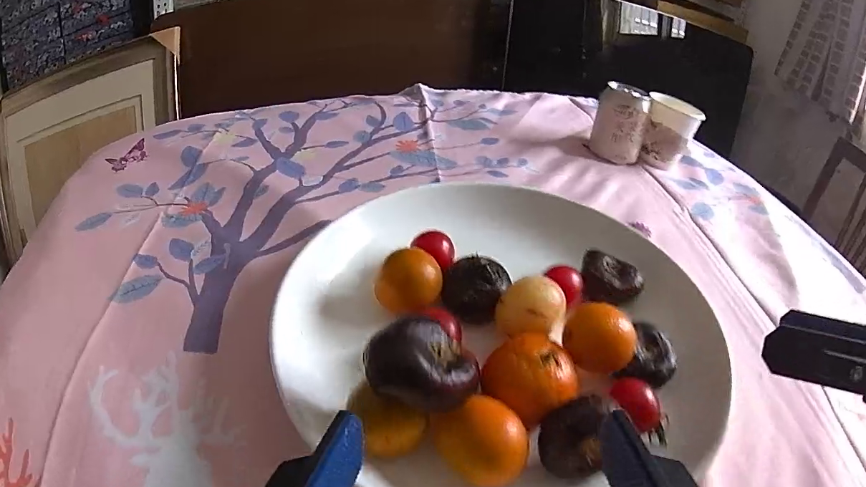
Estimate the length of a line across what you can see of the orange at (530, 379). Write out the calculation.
True size ≈ 3.8 cm
Endpoints: (503, 342), (552, 409)
Size in the image = √((552 - 503)² + (409 - 342)²) = 83 px
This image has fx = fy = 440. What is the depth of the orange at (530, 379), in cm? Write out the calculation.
Depth = focal length · true size / size in the image = 440 · 3.8 / 83 = 20.1 cm
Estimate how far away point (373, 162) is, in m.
0.42
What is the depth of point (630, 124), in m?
0.46
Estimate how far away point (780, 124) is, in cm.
123.8
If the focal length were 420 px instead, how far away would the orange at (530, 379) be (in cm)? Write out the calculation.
Depth = focal length · true size / size in the image = 420 · 3.8 / 83 = 19.2 cm
